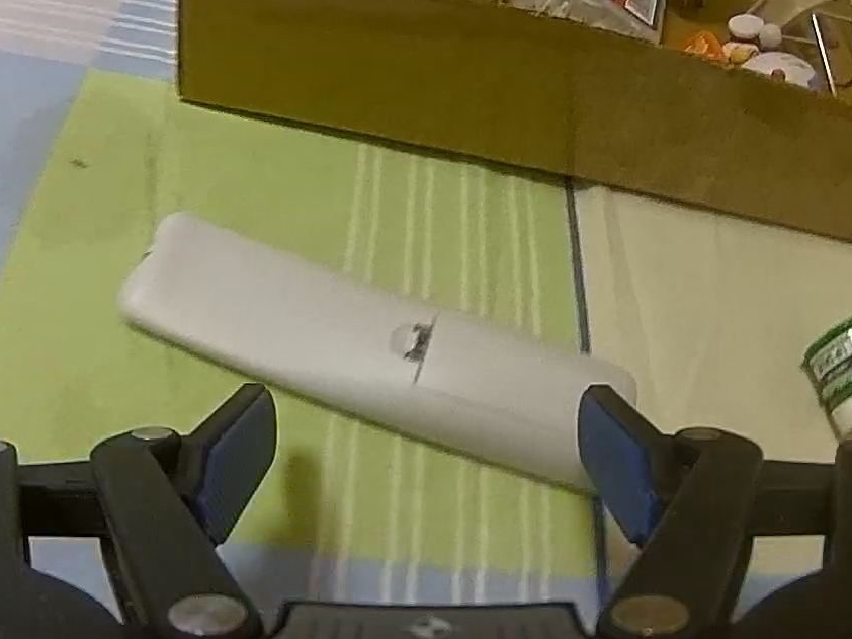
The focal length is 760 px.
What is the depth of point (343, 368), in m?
0.19
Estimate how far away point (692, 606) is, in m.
0.06
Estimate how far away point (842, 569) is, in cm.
6.1
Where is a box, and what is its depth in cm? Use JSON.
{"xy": [312, 21], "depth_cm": 21.7}
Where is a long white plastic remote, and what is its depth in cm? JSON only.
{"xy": [419, 369], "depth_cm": 19.3}
